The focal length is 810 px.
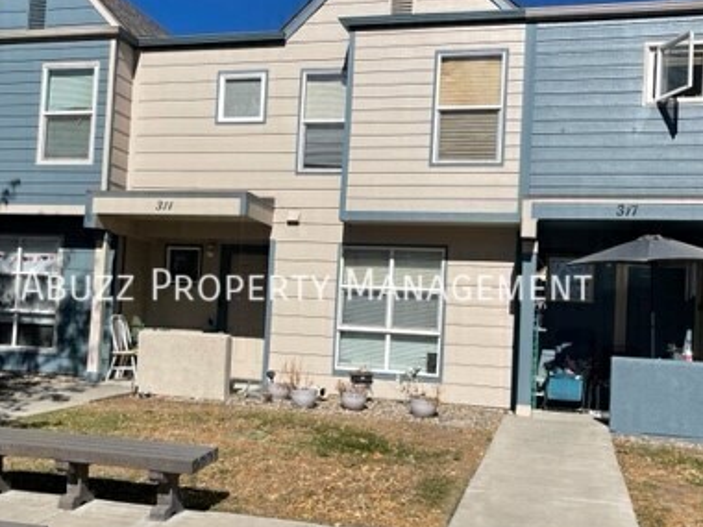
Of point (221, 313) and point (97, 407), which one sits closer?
point (97, 407)

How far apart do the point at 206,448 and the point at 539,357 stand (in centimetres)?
788

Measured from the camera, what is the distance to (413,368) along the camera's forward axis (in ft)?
41.2

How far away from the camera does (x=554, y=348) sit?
43.0ft

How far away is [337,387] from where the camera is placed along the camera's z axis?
12.7m

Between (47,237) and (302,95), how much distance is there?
5136 millimetres

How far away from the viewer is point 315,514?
20.2 feet

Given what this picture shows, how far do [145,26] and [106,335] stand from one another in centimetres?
618

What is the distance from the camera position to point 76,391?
481 inches

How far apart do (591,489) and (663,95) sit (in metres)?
6.21

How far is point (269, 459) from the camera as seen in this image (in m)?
7.97

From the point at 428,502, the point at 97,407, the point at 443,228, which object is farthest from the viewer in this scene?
the point at 443,228

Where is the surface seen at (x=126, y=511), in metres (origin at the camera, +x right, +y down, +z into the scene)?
(-1.69, 1.86, 6.00)

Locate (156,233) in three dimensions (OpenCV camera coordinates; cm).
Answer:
(-358, -54, 1473)

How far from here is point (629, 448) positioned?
31.7 ft

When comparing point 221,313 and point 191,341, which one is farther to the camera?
point 221,313

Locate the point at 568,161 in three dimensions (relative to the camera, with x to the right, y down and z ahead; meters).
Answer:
(3.05, -1.43, 11.70)

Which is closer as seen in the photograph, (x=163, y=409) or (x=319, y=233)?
(x=163, y=409)

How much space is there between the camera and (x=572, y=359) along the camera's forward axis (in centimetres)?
1291

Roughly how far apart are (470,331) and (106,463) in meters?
7.49

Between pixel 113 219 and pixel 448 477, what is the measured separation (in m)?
8.09

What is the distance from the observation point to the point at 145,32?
15.4m

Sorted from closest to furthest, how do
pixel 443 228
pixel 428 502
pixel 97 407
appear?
pixel 428 502 → pixel 97 407 → pixel 443 228
